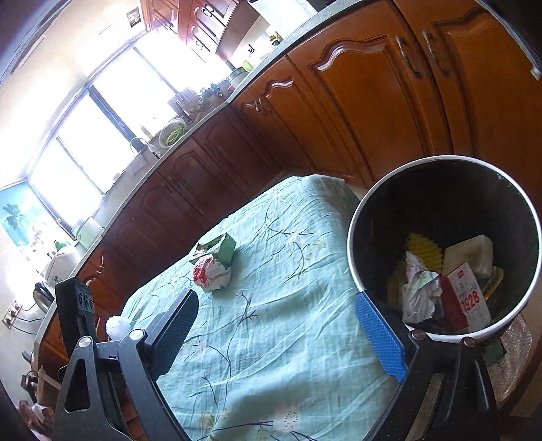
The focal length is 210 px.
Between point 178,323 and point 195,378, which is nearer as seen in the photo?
point 178,323

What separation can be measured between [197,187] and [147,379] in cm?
155.4

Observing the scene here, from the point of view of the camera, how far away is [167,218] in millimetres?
1436

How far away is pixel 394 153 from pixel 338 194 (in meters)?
0.397

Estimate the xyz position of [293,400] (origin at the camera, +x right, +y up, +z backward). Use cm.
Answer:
(1.6, -14.7, -14.0)

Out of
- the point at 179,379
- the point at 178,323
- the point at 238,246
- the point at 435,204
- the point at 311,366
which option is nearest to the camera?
the point at 178,323

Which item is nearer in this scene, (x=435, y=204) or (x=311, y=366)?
(x=311, y=366)

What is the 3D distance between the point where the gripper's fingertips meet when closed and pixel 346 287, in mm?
96

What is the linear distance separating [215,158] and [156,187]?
49.0 centimetres

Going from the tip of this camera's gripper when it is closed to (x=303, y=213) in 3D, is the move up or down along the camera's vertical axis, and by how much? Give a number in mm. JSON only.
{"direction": "up", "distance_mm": 66}

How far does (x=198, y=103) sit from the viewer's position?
4.894 ft

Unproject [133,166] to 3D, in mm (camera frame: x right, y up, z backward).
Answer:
(-1360, 637, -1586)

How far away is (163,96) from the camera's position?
1.579 metres

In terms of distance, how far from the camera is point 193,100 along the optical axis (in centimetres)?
146.5

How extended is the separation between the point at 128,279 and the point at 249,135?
1.416 meters

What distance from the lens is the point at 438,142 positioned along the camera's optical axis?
0.389 m

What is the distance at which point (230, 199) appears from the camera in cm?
158.7

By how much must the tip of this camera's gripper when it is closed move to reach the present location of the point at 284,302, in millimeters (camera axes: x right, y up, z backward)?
(9, -42, -98)

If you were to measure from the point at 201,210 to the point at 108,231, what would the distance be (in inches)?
31.41

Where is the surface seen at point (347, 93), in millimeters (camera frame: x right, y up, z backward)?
(227, 438, -519)

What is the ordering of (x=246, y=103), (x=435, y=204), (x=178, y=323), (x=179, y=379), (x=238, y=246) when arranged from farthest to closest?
1. (x=246, y=103)
2. (x=238, y=246)
3. (x=179, y=379)
4. (x=435, y=204)
5. (x=178, y=323)

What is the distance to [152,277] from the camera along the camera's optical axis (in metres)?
1.520

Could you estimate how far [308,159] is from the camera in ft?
3.770

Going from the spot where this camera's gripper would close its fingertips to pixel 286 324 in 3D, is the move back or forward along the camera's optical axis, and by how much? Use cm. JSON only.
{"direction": "forward", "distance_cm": 7.9}

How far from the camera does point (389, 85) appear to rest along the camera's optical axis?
37.9 centimetres

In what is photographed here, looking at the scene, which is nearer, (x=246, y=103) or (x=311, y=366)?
(x=311, y=366)

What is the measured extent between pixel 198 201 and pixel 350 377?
1.543 meters
